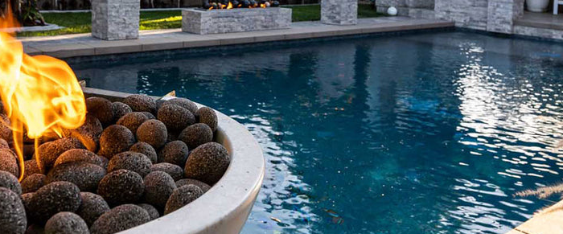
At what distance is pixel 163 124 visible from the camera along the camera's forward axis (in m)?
2.21

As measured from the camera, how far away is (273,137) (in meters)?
4.93

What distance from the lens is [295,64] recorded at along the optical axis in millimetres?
8344

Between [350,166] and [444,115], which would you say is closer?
[350,166]

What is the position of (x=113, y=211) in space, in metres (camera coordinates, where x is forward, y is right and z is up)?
(1.56, -0.41, -0.23)

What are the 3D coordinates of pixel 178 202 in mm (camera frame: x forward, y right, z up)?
(1680, -270, -221)

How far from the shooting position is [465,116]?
5.83 meters

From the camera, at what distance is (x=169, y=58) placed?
8.32 metres

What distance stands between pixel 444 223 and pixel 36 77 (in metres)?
2.26

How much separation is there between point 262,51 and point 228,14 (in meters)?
1.16

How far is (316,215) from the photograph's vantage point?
3538 millimetres

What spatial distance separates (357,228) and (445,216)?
1.70ft

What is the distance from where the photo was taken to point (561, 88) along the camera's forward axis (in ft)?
24.2

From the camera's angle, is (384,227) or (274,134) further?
(274,134)

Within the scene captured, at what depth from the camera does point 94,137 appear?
2.17 m

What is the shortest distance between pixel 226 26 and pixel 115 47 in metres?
2.47

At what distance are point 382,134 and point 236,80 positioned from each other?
2.42 meters

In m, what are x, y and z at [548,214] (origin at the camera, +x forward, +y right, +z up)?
(2.87, 1.13, -0.41)

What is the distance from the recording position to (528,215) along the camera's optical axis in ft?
11.9

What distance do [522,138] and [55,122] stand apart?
400 cm

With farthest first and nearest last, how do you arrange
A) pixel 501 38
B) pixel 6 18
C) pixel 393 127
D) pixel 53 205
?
1. pixel 501 38
2. pixel 6 18
3. pixel 393 127
4. pixel 53 205

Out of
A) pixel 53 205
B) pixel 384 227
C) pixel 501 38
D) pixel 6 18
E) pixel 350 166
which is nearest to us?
pixel 53 205

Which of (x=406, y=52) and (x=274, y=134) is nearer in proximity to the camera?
(x=274, y=134)
